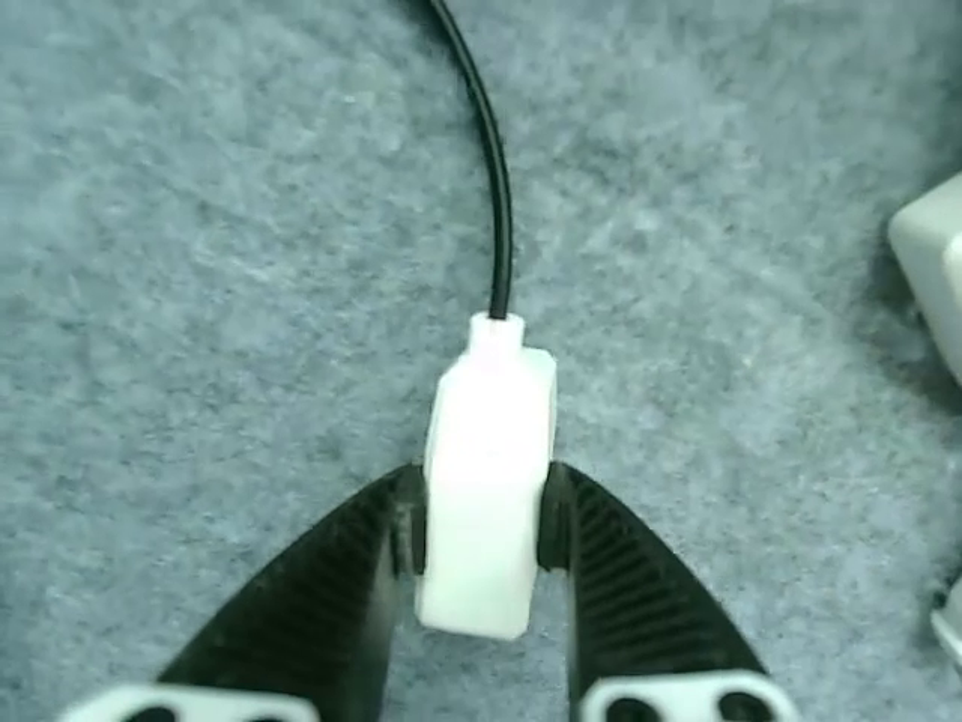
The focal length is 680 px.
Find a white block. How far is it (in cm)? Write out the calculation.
Pixel: (484, 436)
Endpoints: (464, 634), (506, 320)
Span in the image = √((506 − 464)² + (634 − 320)²) = 317 px
Actual span ≈ 5.6 cm
Distance = focal length × actual span ÷ span in the image = 680 × 5.6 ÷ 317 = 12.0 cm
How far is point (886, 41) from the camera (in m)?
0.115
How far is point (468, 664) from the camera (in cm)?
16.5
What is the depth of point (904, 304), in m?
0.131
